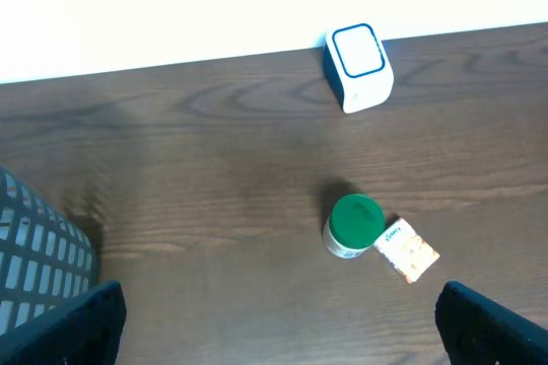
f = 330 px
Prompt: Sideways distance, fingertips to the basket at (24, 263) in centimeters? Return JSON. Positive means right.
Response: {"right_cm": -22.3}

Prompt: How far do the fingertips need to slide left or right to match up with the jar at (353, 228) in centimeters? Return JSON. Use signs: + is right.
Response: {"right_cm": 9.3}

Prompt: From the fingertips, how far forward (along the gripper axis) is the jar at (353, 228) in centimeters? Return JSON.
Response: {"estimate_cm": 26.8}

